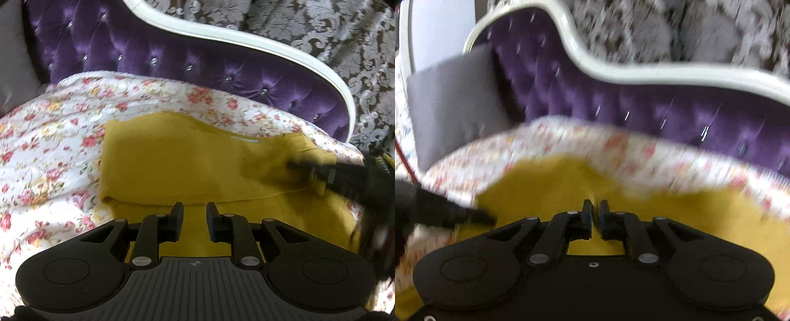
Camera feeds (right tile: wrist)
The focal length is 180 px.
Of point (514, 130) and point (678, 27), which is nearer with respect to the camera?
point (678, 27)

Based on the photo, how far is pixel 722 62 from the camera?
0.257 m

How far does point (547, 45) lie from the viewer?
491mm

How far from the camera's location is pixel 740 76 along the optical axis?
232 millimetres

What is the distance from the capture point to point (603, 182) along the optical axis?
0.908 ft

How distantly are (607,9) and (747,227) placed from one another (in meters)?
0.535

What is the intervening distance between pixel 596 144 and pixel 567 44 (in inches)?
13.80

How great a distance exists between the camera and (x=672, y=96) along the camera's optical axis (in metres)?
0.328

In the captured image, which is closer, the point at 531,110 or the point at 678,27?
the point at 678,27

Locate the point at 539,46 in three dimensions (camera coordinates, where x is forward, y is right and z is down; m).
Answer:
(0.496, -0.172, -0.368)

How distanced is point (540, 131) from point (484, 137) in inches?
7.37

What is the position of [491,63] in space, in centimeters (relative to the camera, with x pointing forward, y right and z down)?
(49.5, -34.6, -33.0)

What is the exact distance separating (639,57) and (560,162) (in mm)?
317

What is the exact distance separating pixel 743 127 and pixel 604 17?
410 mm

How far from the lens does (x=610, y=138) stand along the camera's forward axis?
14.85 inches

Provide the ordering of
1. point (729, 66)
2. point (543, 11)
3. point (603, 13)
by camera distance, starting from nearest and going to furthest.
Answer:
point (729, 66) → point (603, 13) → point (543, 11)

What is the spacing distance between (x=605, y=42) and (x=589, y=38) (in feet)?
0.178

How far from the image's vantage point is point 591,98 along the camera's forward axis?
0.480m

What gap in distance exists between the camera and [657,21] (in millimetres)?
293

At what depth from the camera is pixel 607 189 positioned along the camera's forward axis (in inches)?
10.26

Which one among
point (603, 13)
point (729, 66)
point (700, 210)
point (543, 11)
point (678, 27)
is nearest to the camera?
point (700, 210)

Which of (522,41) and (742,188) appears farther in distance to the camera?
(522,41)

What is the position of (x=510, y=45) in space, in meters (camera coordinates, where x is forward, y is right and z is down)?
(0.506, -0.287, -0.400)
